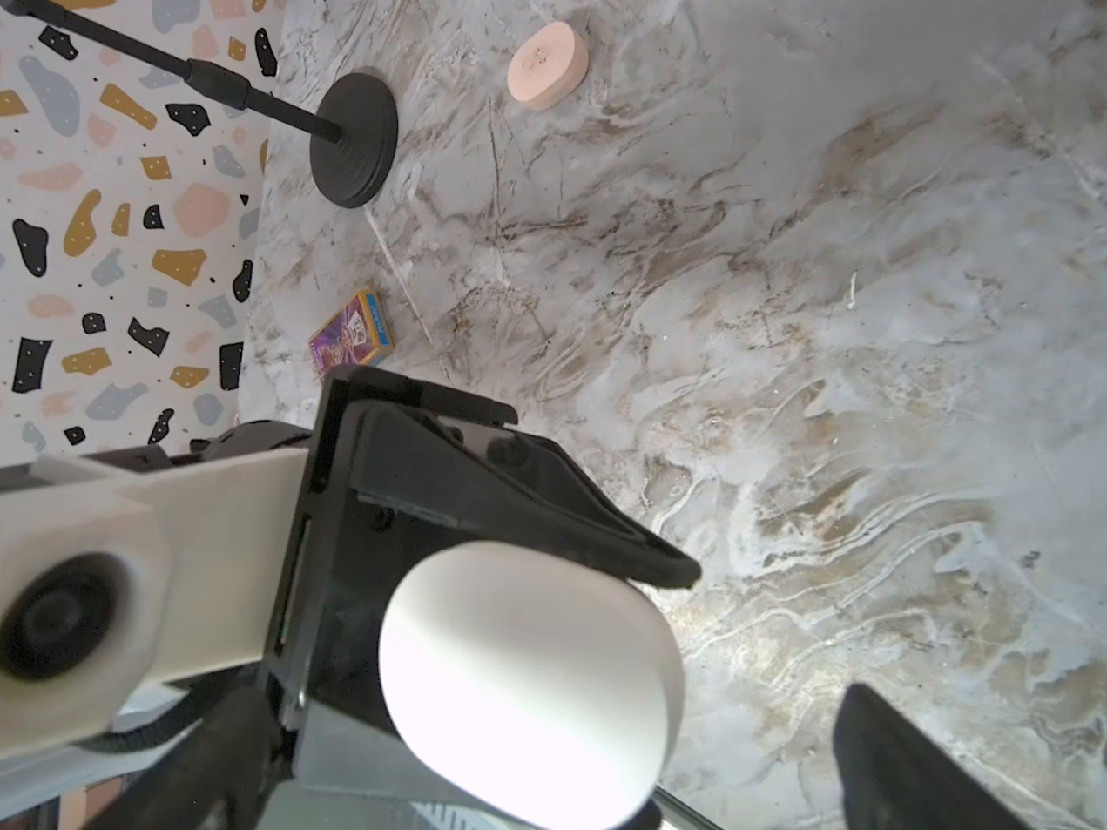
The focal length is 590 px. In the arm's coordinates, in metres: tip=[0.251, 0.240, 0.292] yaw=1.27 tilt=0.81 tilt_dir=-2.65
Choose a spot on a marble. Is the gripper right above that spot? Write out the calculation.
Marble: at (922, 271)
Going straight down, the gripper lands at: (572, 700)
Gap right in the image: about 0.038 m
Gap up in the image: about 0.118 m
Image right, in the arm's axes = (cos(yaw), sin(yaw)) = (cos(1.27), sin(1.27)) = (0.296, 0.955)
Image up, in the arm's axes = (-sin(yaw), cos(yaw)) = (-0.955, 0.296)
Move = gap right * image right + gap up * image up = 0.038 * (0.296, 0.955) + 0.118 * (-0.955, 0.296) = (-0.101, 0.071) m
Target = tip + move = (0.251, 0.240) + (-0.101, 0.071) = (0.150, 0.311) m
Distance to move = sqrt((-0.101)^2 + 0.071^2) = 0.123 m
Lined up (within 0.02 m)? 0.123 >= 0.02, so no
